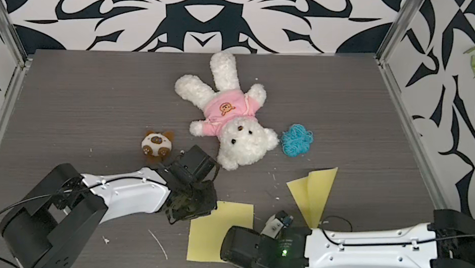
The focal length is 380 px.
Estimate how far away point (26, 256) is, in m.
0.463
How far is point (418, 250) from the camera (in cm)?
46.9
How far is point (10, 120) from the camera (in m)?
1.091
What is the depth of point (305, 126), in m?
1.026
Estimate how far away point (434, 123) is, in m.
1.034
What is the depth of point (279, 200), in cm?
92.9
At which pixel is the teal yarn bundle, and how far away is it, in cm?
(296, 142), 100.0 cm
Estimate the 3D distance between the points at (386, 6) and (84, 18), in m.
0.912
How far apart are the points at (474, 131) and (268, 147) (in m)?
0.475
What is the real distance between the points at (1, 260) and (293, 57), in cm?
100.6
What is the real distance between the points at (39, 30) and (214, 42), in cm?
54.8
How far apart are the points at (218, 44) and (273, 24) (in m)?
0.181
